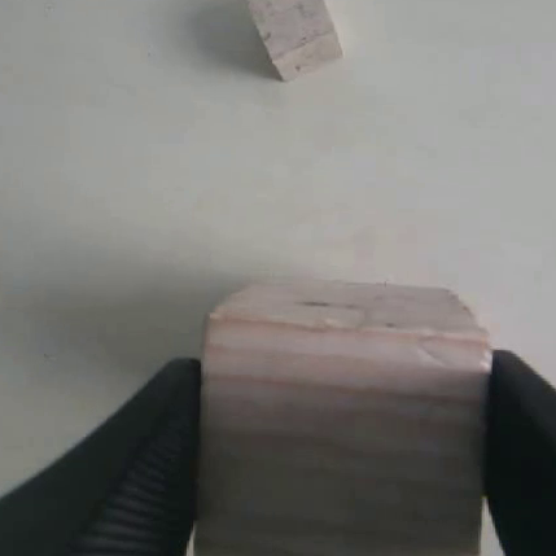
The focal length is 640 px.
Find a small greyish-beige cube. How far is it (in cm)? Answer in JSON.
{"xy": [344, 392], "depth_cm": 11.6}
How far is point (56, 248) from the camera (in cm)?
39.2
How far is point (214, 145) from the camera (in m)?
0.39
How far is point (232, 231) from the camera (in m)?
0.38
